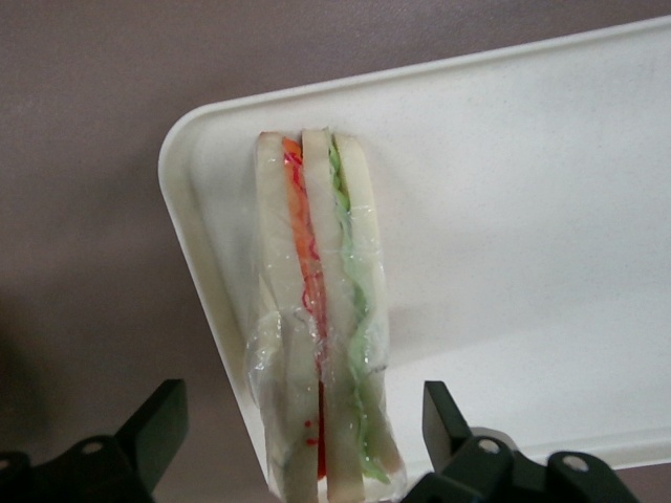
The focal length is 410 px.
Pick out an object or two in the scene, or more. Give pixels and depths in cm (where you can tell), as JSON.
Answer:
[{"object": "cream tray", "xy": [525, 211], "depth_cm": 21.2}, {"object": "clear-wrapped sandwich", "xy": [319, 313]}]

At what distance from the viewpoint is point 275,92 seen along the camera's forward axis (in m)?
0.187

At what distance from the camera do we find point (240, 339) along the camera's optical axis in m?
0.242

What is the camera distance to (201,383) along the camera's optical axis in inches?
10.04

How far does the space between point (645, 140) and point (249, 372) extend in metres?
0.216

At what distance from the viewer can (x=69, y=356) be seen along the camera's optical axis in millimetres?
246

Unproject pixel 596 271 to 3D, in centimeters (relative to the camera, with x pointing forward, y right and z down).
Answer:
(22.7, 14.5, 0.8)

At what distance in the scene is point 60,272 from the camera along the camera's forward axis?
22.4 cm

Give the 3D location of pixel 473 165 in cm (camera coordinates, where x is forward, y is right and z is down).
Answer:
(20.2, 6.7, -4.6)

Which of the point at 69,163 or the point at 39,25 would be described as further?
the point at 69,163

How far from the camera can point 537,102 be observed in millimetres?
191

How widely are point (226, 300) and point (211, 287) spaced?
13 mm

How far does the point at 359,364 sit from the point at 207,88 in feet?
0.465

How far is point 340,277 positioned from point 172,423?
7.6 centimetres

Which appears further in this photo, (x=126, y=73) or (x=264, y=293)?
(x=126, y=73)

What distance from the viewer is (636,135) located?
0.198 m

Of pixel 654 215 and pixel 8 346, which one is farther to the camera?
pixel 8 346

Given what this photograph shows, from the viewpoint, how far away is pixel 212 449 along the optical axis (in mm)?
277
